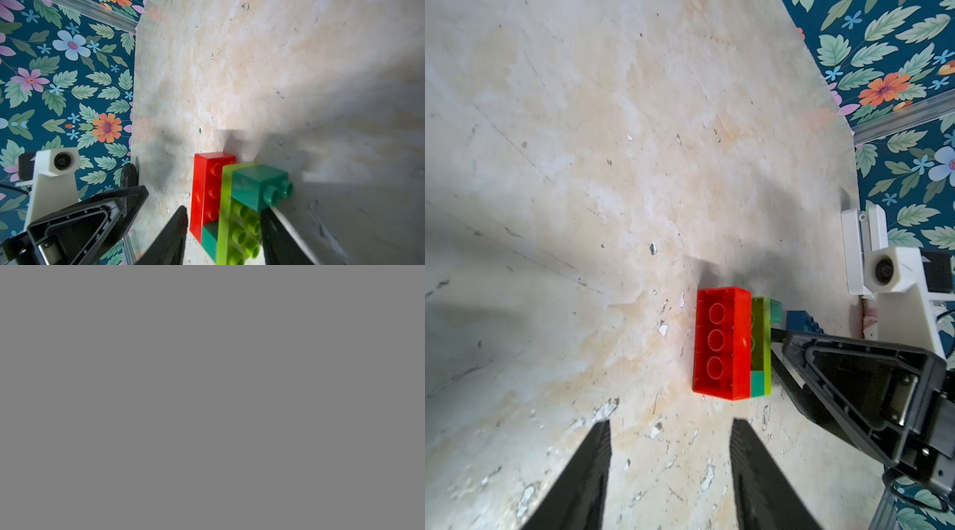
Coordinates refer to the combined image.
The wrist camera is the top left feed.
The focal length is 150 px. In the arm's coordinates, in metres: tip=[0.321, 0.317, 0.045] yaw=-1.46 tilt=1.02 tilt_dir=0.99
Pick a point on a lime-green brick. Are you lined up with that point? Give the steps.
Lime-green brick: pixel (239, 229)
Going straight down, the gripper lands at: (223, 212)
Offset right in the image ≈ 0.007 m
Offset up in the image ≈ -0.010 m
Image right, in the arm's axes = (cos(yaw), sin(yaw)) = (cos(-1.46), sin(-1.46)) = (0.111, -0.994)
Image up, in the arm's axes = (-sin(yaw), cos(yaw)) = (0.994, 0.111)
Move = offset right * image right + offset up * image up = 0.007 * (0.111, -0.994) + (-0.010) * (0.994, 0.111) = (-0.009, -0.008) m
Target = tip + move = (0.321, 0.317) + (-0.009, -0.008) = (0.312, 0.309) m
Length of the move = sqrt((-0.009)^2 + (-0.008)^2) = 0.012 m
Lined up (within 0.02 m)? 0.012 < 0.02, so yes
